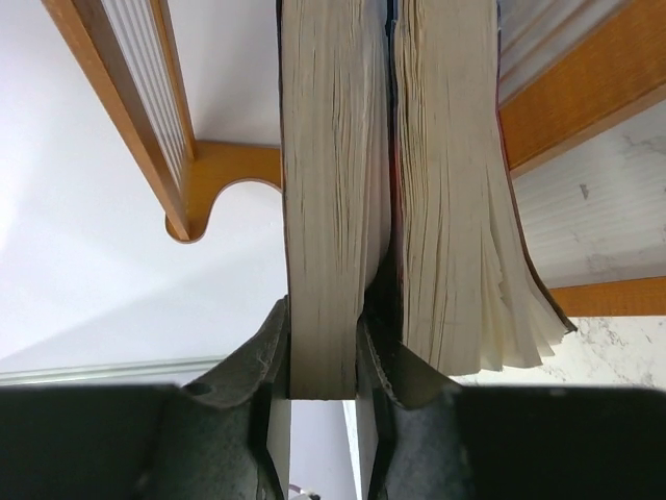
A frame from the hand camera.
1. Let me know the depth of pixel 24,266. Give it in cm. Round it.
about 59 cm
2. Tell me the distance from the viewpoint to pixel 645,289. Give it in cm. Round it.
about 22 cm
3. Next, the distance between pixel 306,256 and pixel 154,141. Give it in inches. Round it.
about 7 in
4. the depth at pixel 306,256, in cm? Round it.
about 12 cm
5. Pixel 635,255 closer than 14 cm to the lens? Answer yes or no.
no
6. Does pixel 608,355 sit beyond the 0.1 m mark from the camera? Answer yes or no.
yes
